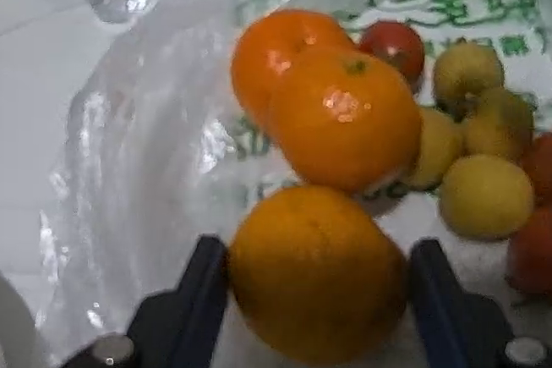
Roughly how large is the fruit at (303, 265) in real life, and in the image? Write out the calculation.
Real size ≈ 4.3 cm
Opposite edges: (252, 210), (378, 345)
Size in the image = √((378 − 252)² + (345 − 210)²) = 185 px
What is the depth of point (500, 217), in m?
0.14
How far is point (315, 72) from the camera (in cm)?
12.9
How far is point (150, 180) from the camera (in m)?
0.15
